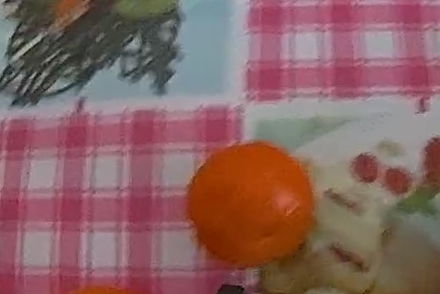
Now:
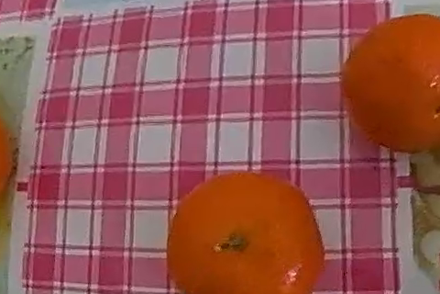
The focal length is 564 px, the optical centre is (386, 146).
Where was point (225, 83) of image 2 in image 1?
[96, 193]
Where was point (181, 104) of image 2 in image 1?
[59, 211]
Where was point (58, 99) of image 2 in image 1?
out of view
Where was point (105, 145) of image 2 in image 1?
out of view
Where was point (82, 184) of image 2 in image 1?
out of view
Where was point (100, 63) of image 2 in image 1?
out of view
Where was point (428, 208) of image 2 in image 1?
out of view
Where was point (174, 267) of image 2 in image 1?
out of view
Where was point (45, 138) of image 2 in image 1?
out of view
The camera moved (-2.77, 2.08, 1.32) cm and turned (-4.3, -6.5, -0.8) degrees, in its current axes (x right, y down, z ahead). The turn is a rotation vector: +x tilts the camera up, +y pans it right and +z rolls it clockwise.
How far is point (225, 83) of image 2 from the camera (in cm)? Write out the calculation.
Match in image 1: (96, 193)
Lens distortion: too large to triangulate
Estimated depth ≈ 16.7 cm
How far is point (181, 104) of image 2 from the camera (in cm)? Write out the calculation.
Match in image 1: (59, 211)
Lens distortion: too large to triangulate
Estimated depth ≈ 16.5 cm
